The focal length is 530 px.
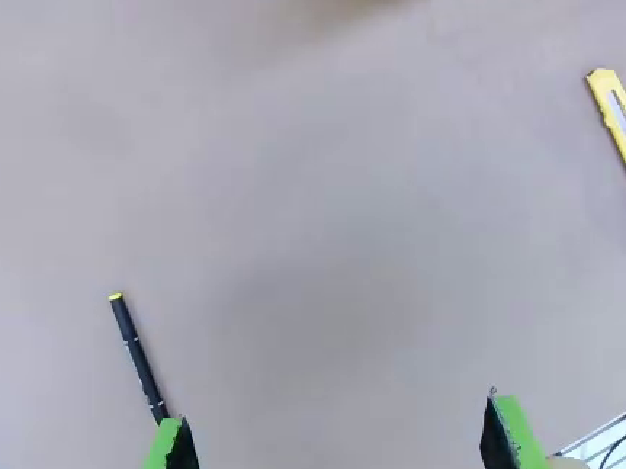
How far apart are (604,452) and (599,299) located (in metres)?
0.301

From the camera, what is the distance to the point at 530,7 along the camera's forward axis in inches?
12.14

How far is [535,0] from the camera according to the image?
307mm

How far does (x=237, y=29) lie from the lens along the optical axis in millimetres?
320

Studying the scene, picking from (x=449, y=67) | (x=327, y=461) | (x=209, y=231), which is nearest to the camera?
(x=449, y=67)

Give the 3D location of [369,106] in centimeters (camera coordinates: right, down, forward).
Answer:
(3.6, -8.1, 32.5)

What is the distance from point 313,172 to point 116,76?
148 millimetres

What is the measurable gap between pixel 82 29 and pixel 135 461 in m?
0.329

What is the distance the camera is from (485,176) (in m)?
0.328

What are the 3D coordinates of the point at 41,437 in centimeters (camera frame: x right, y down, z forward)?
(-22.9, 16.9, 37.8)

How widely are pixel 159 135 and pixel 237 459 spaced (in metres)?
0.243

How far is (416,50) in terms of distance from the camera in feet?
1.042

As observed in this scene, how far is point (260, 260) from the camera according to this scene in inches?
13.55

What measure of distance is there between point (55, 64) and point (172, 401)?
259mm

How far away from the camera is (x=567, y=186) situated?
32.6 centimetres

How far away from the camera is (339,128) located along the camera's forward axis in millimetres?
328

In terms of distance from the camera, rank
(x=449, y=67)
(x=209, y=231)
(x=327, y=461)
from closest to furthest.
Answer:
1. (x=449, y=67)
2. (x=209, y=231)
3. (x=327, y=461)

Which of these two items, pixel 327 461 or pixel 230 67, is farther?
pixel 327 461

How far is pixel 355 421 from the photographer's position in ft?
1.181

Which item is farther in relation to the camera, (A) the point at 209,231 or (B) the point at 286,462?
(B) the point at 286,462

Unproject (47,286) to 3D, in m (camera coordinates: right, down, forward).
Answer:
(-0.198, 0.037, 0.356)

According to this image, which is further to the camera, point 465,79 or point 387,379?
point 387,379

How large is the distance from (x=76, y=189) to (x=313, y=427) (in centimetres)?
24.0
